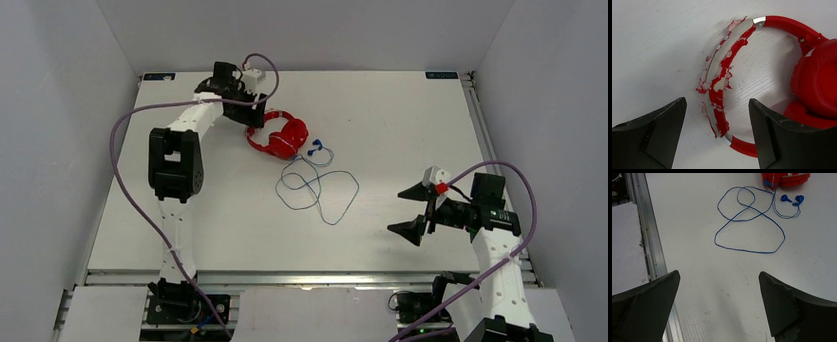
lateral move to align with the headband located at x=720, y=70 (centimeters) = right by 0.4
